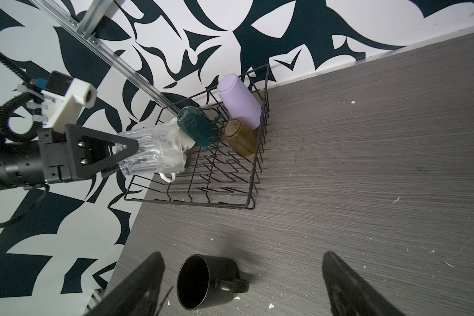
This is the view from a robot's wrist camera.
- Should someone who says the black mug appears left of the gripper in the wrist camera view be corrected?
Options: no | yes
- no
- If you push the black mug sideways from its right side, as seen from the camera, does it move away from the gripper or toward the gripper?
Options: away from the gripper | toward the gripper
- away from the gripper
